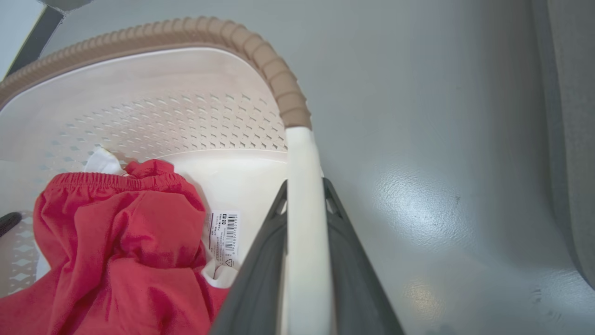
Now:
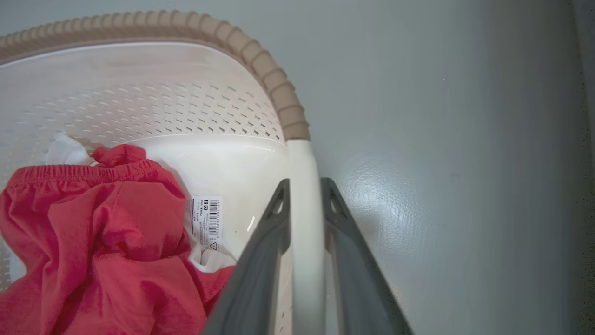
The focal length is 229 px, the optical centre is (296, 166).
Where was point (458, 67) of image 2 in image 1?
[454, 12]
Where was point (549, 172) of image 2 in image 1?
[521, 68]
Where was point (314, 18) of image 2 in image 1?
out of view
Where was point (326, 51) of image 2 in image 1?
[366, 13]
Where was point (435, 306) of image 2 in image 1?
[448, 160]
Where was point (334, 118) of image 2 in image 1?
[373, 52]
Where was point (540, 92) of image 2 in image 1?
[511, 21]
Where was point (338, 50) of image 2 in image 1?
[374, 11]
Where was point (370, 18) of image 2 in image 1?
out of view
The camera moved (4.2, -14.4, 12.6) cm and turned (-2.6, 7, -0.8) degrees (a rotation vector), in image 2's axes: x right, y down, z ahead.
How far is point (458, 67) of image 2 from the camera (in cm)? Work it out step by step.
Same point in image 1: (454, 12)
Lens distortion: too large to triangulate
Depth by eye ≈ 21.2 cm
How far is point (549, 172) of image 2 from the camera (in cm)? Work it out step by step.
Same point in image 1: (521, 68)
Lens distortion: too large to triangulate
Depth by eye ≈ 18.6 cm
